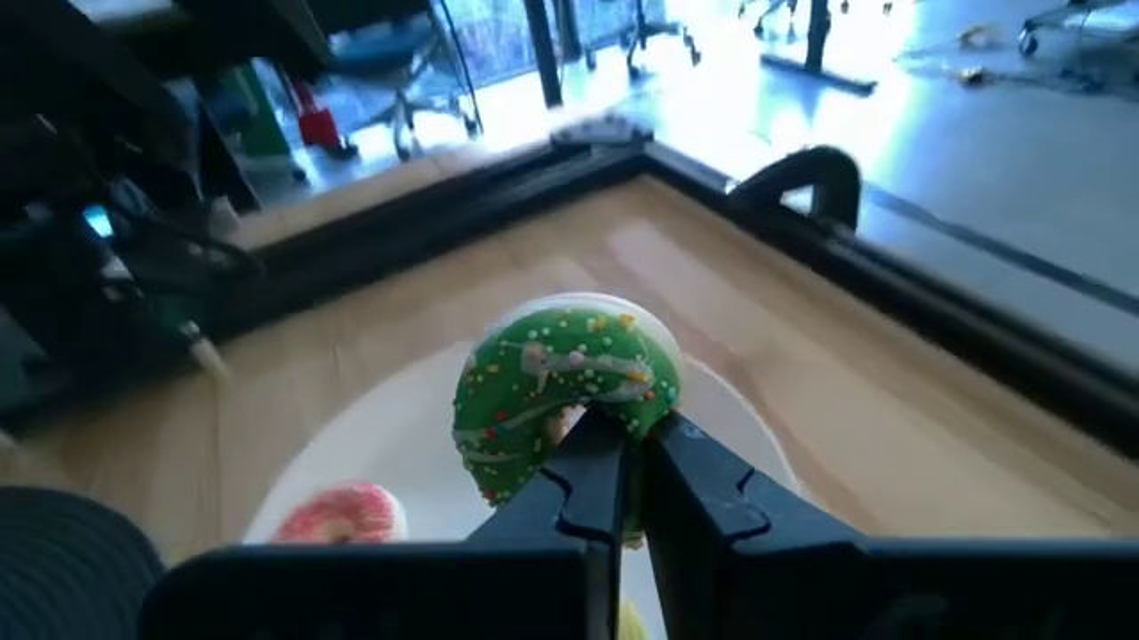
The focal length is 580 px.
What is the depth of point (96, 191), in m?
0.300
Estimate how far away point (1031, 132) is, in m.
1.955
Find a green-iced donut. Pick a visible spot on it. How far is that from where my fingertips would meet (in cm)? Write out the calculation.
Where the fingertips would meet: at (633, 420), depth: about 10.9 cm
Green-iced donut: at (565, 400), depth: about 9.4 cm
Forward = object depth - fingertip depth = 9.4 - 10.9 = -1.5 cm
Right of the fingertips: about -1.3 cm
Down from the fingertips: about -0.6 cm
Total distance = sqrt(forward^2 + right^2 + down^2) = sqrt((-1.5)^2 + (-1.3)^2 + (-0.6)^2) = 2.1 cm
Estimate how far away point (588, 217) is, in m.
0.395
